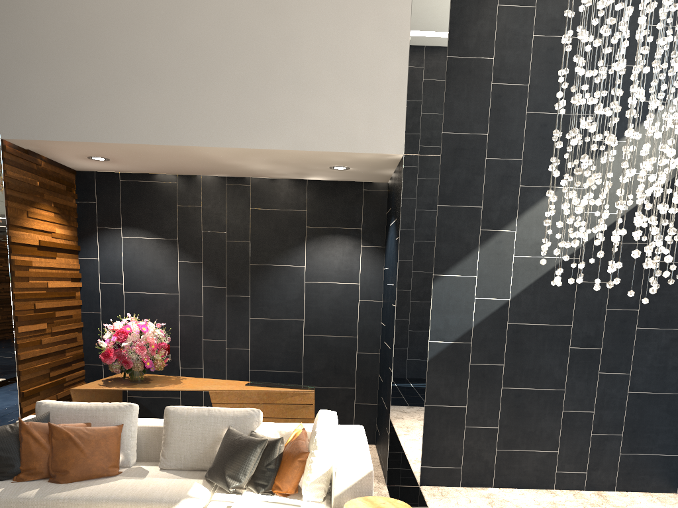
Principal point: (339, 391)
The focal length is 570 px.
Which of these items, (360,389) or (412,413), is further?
(360,389)

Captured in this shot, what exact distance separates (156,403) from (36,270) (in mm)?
1819

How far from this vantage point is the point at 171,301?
6.06 metres

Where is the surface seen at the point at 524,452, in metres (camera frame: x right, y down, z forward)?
(1.64, 0.55, 5.06)

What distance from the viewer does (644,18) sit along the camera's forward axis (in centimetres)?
310

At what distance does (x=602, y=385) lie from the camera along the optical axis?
4957 millimetres

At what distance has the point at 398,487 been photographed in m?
5.08

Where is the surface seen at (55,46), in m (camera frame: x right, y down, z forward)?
(-2.19, -2.66, 4.41)

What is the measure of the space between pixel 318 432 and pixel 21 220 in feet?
11.0

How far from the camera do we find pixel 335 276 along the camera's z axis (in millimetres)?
6028

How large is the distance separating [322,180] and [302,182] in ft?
0.67

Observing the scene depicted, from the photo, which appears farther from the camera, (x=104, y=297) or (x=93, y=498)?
(x=104, y=297)

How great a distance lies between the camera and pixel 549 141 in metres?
4.58

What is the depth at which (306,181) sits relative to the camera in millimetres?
5847

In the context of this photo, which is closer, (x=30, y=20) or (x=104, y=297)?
(x=30, y=20)

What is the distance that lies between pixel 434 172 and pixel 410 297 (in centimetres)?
102

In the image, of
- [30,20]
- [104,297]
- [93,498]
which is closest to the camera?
[93,498]

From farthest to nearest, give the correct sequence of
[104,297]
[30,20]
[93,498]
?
[104,297] → [30,20] → [93,498]

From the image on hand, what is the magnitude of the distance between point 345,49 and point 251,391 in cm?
296

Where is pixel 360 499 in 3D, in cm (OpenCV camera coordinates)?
(13, 64, 336)

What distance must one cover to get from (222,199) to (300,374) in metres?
1.98

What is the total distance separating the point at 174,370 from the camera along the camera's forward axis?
6193 mm

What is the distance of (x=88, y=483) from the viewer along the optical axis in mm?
3708
